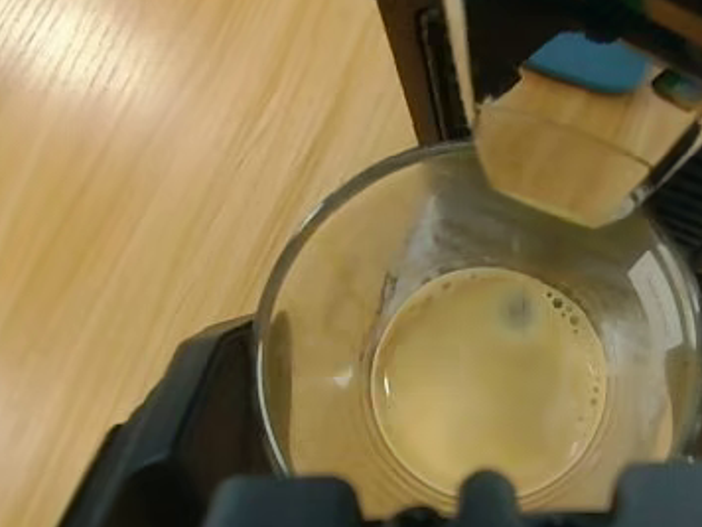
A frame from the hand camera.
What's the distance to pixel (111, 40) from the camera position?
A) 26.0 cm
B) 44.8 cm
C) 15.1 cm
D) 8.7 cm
A) 26.0 cm
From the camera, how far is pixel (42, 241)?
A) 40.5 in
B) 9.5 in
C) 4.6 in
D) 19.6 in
B) 9.5 in
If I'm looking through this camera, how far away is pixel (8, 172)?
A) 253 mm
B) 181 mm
A) 253 mm
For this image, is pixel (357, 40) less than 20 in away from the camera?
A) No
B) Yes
B) Yes
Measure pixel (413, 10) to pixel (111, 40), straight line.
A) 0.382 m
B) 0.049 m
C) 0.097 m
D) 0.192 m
D) 0.192 m
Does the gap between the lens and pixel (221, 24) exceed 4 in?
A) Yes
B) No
A) Yes
